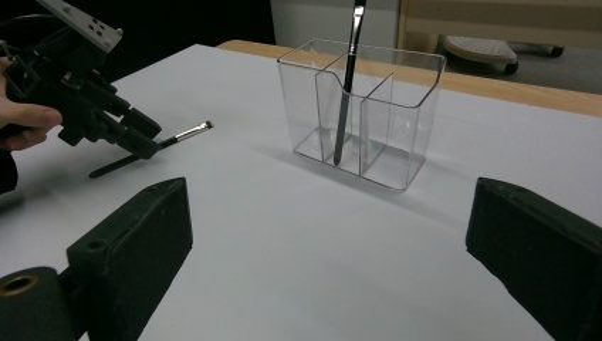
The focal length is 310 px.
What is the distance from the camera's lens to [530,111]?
0.339 meters

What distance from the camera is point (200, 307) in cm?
21.3

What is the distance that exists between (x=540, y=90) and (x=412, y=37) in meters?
1.234

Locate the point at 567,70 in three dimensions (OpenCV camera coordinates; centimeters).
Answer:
(134.0, -50.1, 153.9)

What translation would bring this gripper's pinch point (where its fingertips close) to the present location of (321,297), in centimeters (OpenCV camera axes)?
(0.6, 7.9, 9.6)

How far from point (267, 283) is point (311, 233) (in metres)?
0.053

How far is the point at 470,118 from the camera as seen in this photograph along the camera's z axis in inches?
13.44

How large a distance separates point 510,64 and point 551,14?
53.7cm

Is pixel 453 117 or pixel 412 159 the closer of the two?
pixel 412 159

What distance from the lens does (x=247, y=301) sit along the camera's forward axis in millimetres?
212

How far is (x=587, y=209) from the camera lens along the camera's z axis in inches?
9.24

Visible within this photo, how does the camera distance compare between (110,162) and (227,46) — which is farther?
(227,46)

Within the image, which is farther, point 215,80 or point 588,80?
point 588,80

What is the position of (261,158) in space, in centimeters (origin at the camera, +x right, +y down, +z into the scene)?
(-4.1, -1.3, 33.2)

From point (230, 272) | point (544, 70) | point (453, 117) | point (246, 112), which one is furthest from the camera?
point (544, 70)

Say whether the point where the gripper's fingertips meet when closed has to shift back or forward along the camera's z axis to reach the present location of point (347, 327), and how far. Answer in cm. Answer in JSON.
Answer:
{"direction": "forward", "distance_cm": 7.9}

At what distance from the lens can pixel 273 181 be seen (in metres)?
0.302

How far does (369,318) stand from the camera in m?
0.194

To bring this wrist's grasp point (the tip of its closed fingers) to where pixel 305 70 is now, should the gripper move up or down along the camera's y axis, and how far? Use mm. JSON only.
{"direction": "up", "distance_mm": 88}

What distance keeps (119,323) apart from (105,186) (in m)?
0.317

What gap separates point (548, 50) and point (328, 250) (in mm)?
2143

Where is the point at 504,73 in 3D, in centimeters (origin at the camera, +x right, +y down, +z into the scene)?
(106.1, -50.3, 158.9)

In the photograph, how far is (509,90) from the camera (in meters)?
0.412

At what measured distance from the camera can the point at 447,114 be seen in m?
0.353

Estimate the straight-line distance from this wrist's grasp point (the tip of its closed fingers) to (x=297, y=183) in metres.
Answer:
0.184

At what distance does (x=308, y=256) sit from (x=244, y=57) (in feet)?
1.454

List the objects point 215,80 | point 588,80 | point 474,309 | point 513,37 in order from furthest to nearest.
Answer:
point 588,80 > point 513,37 > point 215,80 > point 474,309
